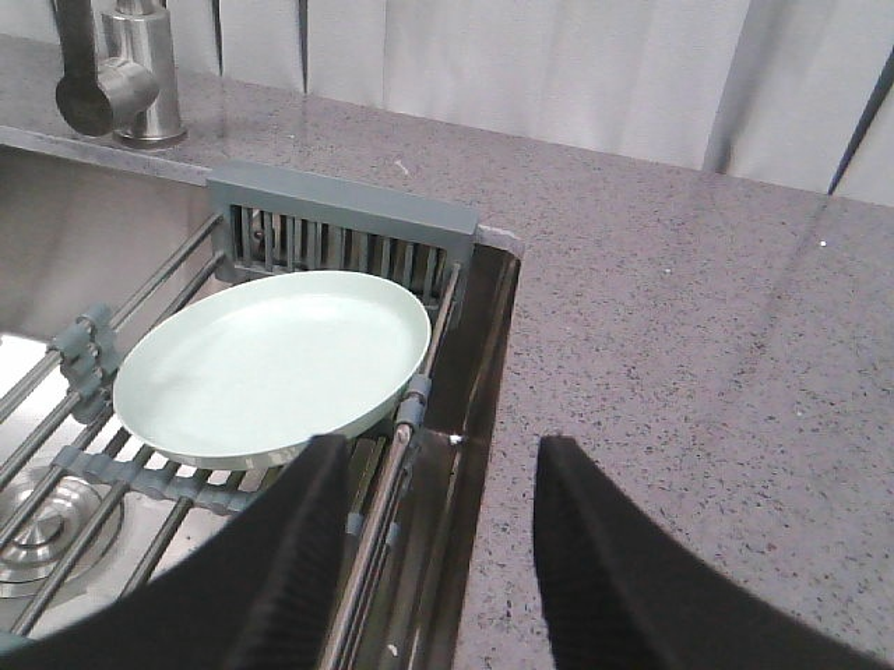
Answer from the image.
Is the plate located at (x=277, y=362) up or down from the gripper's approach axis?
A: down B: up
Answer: A
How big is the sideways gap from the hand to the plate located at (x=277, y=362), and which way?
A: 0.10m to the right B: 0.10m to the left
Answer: B
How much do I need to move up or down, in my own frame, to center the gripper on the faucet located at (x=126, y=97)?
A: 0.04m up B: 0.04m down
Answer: A
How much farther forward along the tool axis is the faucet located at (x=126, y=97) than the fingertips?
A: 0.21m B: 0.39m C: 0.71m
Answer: B
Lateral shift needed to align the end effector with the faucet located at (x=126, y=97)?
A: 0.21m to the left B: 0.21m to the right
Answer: A
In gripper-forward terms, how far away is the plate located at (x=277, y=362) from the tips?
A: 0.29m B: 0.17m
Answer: A
